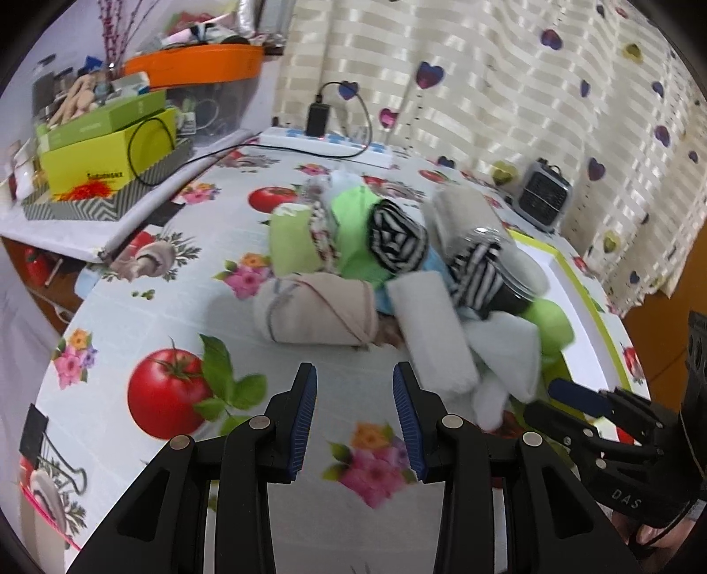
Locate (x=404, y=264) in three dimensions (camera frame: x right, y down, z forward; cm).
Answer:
(4.4, -3.1, 22.8)

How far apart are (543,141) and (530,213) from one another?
21.8 centimetres

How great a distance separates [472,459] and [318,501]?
10.9cm

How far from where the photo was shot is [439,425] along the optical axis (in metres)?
0.075

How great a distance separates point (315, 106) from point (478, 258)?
0.412m

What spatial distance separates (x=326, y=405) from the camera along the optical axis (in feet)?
0.544

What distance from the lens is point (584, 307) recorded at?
290 mm

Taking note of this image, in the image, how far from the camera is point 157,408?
0.133 metres

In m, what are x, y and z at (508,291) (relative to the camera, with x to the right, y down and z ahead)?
(0.139, -0.008, 0.214)

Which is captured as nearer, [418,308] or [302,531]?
[302,531]

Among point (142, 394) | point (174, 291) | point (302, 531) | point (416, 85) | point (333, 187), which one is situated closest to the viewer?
point (302, 531)

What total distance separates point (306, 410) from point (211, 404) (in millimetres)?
92

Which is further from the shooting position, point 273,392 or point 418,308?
point 418,308

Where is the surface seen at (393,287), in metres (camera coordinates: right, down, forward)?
(0.033, -0.010, 0.215)

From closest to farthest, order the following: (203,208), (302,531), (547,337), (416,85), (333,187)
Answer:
1. (302,531)
2. (547,337)
3. (333,187)
4. (203,208)
5. (416,85)

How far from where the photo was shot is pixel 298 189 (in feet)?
1.116

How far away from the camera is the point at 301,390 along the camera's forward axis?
97 mm

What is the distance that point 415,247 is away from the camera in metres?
0.221

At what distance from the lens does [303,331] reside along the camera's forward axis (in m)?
0.166

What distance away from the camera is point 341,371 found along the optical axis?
184 millimetres

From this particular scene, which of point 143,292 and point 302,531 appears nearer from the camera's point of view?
point 302,531

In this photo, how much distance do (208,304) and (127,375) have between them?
88 millimetres

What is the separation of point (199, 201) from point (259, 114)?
15.65 inches
